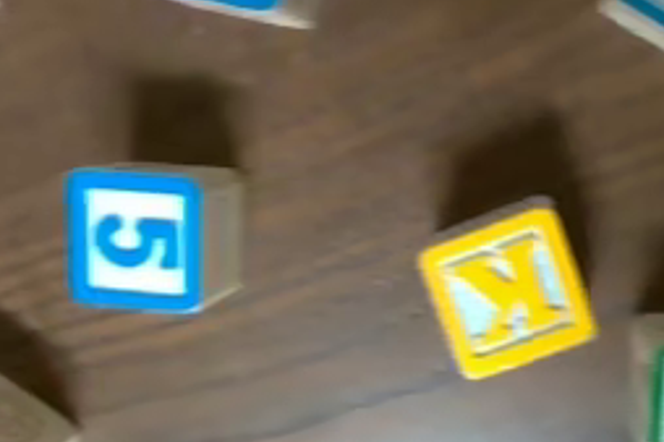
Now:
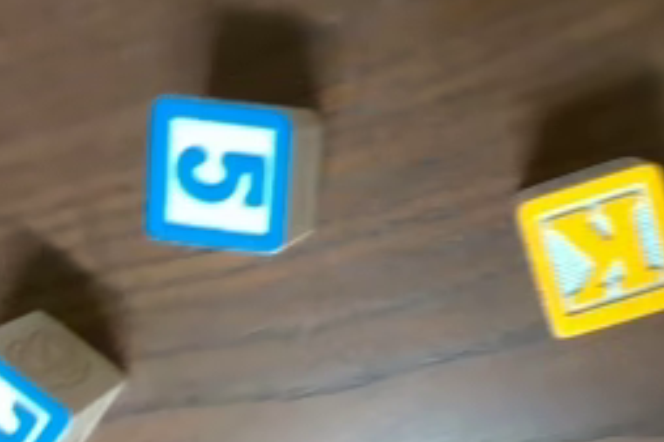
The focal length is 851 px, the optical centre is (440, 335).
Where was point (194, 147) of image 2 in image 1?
[110, 215]
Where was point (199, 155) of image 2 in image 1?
[116, 223]
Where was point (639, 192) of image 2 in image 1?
[534, 235]
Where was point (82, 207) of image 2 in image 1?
[24, 272]
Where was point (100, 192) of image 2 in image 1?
[39, 257]
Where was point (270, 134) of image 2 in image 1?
[179, 199]
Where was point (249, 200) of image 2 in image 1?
[165, 262]
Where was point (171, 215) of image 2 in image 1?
[94, 281]
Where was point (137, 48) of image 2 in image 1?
[65, 119]
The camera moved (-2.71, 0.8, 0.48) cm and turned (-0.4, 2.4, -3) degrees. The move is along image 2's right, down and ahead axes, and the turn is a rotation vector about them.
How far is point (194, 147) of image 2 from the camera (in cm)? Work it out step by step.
Same point in image 1: (110, 215)
Lens distortion: small
Corrected for the turn = (110, 215) rotated by (0.4, -2.4, 3) degrees = (75, 188)
Disparity in x = 75 - 194 = -119 px
Pixels from centre = 75 - 440 = -365 px
Depth = (focal length * move right - pixels from centre * move ahead) / disparity = (851 * (-2.71) - (-365) * 0.48) / (-119) = (-2306.21 - (-175.2)) / (-119) = -2131.01 / (-119) = 17.9 cm
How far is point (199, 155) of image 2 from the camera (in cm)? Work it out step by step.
Same point in image 1: (116, 223)
Lens distortion: small
Corrected for the turn = (116, 223) rotated by (0.4, -2.4, 3) degrees = (81, 197)
Disparity in x = 81 - 199 = -118 px
Pixels from centre = 81 - 440 = -359 px
Depth = (focal length * move right - pixels from centre * move ahead) / disparity = (851 * (-2.71) - (-359) * 0.48) / (-118) = (-2306.21 - (-172.32)) / (-118) = -2133.89 / (-118) = 18.1 cm
